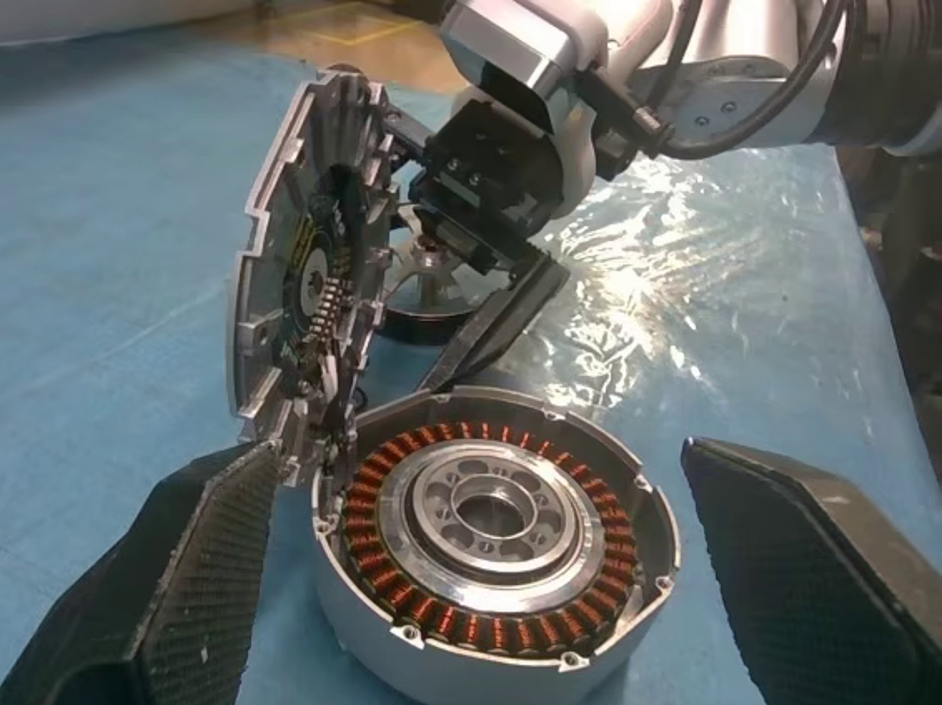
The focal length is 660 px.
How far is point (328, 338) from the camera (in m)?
0.171
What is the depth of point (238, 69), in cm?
61.3
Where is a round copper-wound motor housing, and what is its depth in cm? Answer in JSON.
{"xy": [496, 549], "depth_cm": 16.2}
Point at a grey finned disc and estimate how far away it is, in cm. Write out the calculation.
Position in the image: (303, 311)
Edge pixels: (282, 442), (346, 72)
Size in the image = sqrt((346 - 282)^2 + (442 - 72)^2) = 375 px
True size ≈ 8.0 cm
Depth = focal length * true size / size in the image = 660 * 8.0 / 375 = 14.1 cm
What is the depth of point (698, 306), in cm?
35.3
